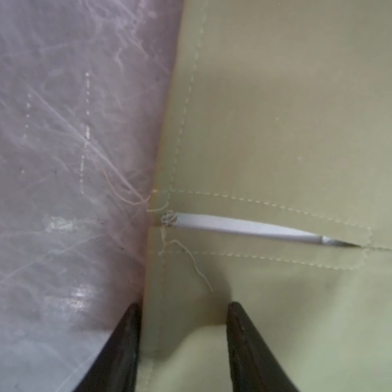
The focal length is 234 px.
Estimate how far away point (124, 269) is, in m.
0.094
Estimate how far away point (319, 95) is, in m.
0.082
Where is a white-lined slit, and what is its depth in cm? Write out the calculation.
Position in the image: (250, 229)
Edge pixels: (162, 217), (332, 238)
Apparent size = √((332 - 162)² + (238 - 217)²) = 171 px
Actual size ≈ 7.0 cm
Distance from the camera = focal length × actual size / apparent size = 234 × 7.0 / 171 = 9.6 cm
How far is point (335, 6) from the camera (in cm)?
7.7
